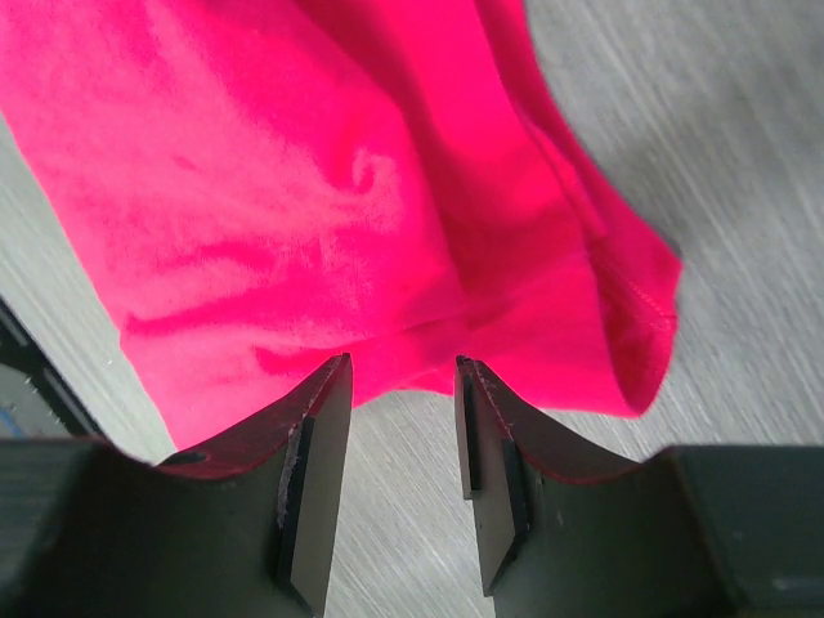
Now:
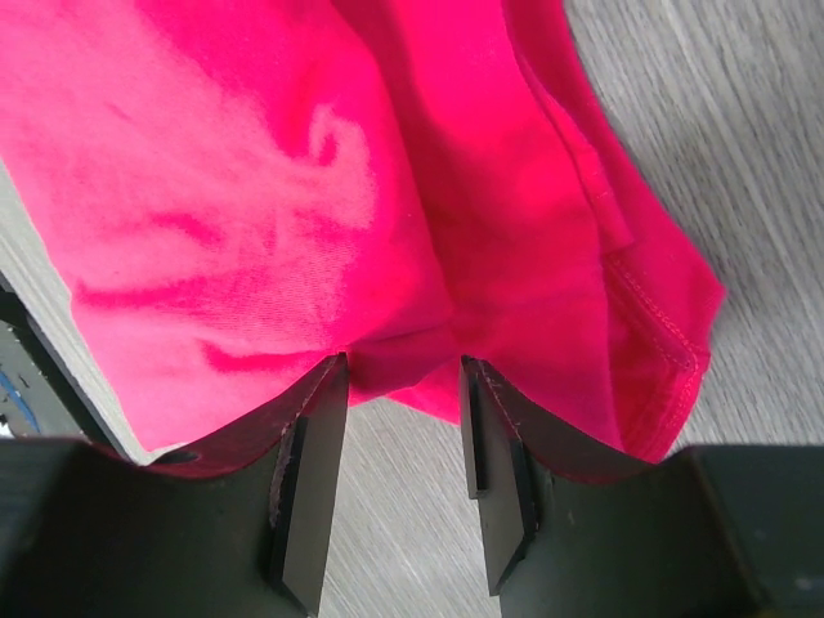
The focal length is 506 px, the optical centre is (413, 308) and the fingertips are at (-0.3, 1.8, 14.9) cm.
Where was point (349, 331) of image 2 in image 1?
[386, 322]
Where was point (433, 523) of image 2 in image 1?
[457, 509]
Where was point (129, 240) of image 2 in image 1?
[182, 271]
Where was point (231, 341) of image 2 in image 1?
[286, 341]
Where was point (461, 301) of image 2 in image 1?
[474, 295]
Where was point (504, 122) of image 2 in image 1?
[499, 149]
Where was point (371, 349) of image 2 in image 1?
[405, 336]
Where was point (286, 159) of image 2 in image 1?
[332, 189]
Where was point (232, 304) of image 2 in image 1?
[286, 309]
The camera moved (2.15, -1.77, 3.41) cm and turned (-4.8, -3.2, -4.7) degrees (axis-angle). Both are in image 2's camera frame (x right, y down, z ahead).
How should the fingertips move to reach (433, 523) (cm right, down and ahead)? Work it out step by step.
In image 1: (457, 509)
Lens distortion: small
Corrected for the turn = (457, 509) rotated by (4.8, 3.2, 4.7) degrees = (469, 466)
Disparity in y = 466 - 523 = -57 px
Pixels from centre = 466 - 308 = 158 px
Depth = (focal length * move down - pixels from centre * move ahead) / disparity = (506 * (-1.77) - 158 * 3.41) / (-57) = (-895.62 - 538.78) / (-57) = -1434.4 / (-57) = 25.2 cm
Right of the camera = (x - centre x) * depth / focal length = (433 - 413) * 25.2 / 506 = 1.0 cm
Down from the camera = (y - centre y) * depth / focal length = (523 - 308) * 25.2 / 506 = 10.7 cm
Offset = (right, down, depth) - fingertips = (1.0, 10.7, 25.2) - (-0.3, 1.8, 14.9) = (1.3, 8.9, 10.3) cm
Between the fingers? no
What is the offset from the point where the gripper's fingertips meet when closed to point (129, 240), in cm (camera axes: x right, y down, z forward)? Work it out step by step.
In image 1: (182, 271)
Lens distortion: small
Corrected for the turn = (182, 271) rotated by (4.8, 3.2, 4.7) degrees = (218, 212)
Disparity in x = 218 - 129 = 89 px
Pixels from centre = 218 - 413 = -195 px
Depth = (focal length * move right - pixels from centre * move ahead) / disparity = (506 * 2.15 - (-195) * 3.41) / 89 = (1087.9 - (-664.95)) / 89 = 1752.85 / 89 = 19.7 cm
Right of the camera ≈ -11.2 cm
Down from the camera ≈ -2.7 cm
Offset = (right, down, depth) - fingertips = (-11.2, -2.7, 19.7) - (-0.3, 1.8, 14.9) = (-10.9, -4.5, 4.8) cm
Between the fingers? no
